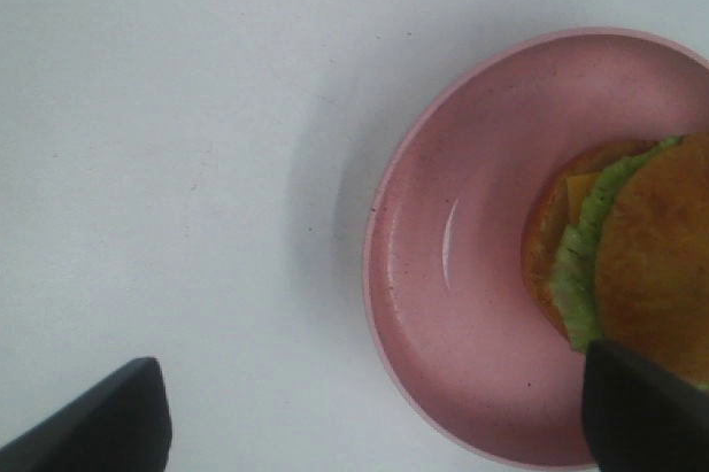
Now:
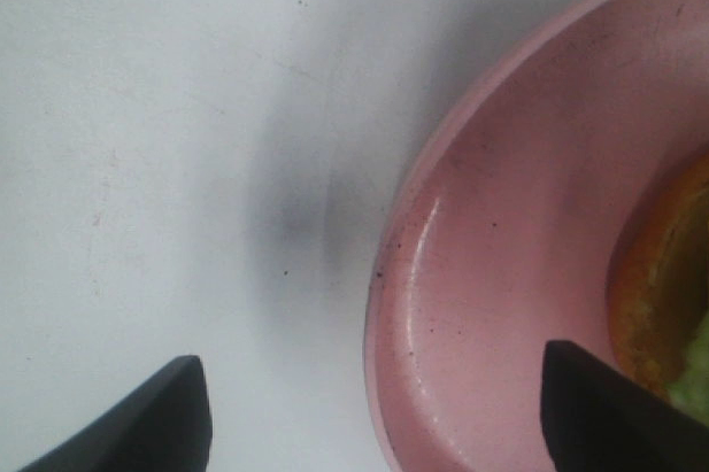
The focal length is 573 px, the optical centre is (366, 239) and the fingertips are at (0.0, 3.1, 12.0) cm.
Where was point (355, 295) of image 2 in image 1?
[355, 247]
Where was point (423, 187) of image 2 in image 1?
[399, 169]
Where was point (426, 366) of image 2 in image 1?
[402, 299]
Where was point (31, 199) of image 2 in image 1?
[155, 170]
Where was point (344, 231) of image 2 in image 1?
[350, 202]
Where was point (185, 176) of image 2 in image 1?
[252, 161]
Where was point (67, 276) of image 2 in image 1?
[170, 222]
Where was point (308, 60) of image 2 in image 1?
[334, 93]
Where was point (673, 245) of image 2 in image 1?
[554, 206]
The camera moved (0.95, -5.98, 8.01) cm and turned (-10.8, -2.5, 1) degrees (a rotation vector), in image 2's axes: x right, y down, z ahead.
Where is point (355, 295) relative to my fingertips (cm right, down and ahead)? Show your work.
Match in image 1: (355, 247)
Lens distortion: small
With the camera's turn undone = (355, 247) rotated by (10.8, 2.5, -1) degrees = (379, 138)
Disparity in y = 138 - 295 = -157 px
Pixels from centre = 138 - 239 = -101 px
Depth = (focal length * move down - pixels from centre * move ahead) / disparity = (573 * (-5.98) - (-101) * 8.01) / (-157) = (-3426.54 - (-809.01)) / (-157) = -2617.53 / (-157) = 16.7 cm
Right of the camera = (x - centre x) * depth / focal length = (355 - 366) * 16.7 / 573 = -0.3 cm
Down from the camera = (y - centre y) * depth / focal length = (295 - 239) * 16.7 / 573 = 1.6 cm
Offset = (right, down, depth) - fingertips = (-0.3, 1.6, 16.7) - (0.0, 3.1, 12.0) = (-0.3, -1.5, 4.7) cm
Between the fingers? no
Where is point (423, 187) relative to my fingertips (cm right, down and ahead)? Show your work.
Match in image 1: (399, 169)
Lens distortion: small
With the camera's turn undone = (399, 169) rotated by (10.8, 2.5, -1) degrees = (424, 54)
Disparity in y = 54 - 187 = -133 px
Pixels from centre = 54 - 239 = -185 px
Depth = (focal length * move down - pixels from centre * move ahead) / disparity = (573 * (-5.98) - (-185) * 8.01) / (-133) = (-3426.54 - (-1481.85)) / (-133) = -1944.69 / (-133) = 14.6 cm
Right of the camera = (x - centre x) * depth / focal length = (423 - 366) * 14.6 / 573 = 1.5 cm
Down from the camera = (y - centre y) * depth / focal length = (187 - 239) * 14.6 / 573 = -1.3 cm
Offset = (right, down, depth) - fingertips = (1.5, -1.3, 14.6) - (0.0, 3.1, 12.0) = (1.5, -4.4, 2.6) cm
Between the fingers? no
